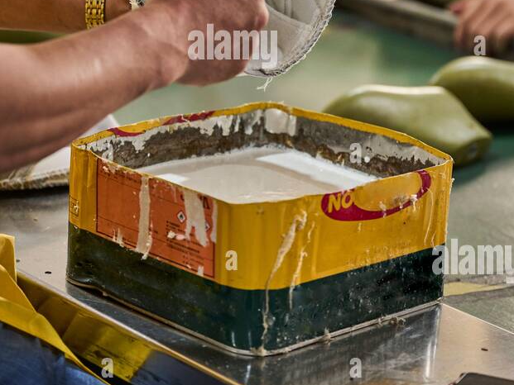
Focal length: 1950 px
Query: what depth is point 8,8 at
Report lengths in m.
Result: 1.81 meters.
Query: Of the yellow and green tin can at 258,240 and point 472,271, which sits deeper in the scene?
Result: Point 472,271.
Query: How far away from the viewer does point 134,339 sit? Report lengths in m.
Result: 1.56 meters.
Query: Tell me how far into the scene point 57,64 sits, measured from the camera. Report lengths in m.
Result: 1.37 meters.
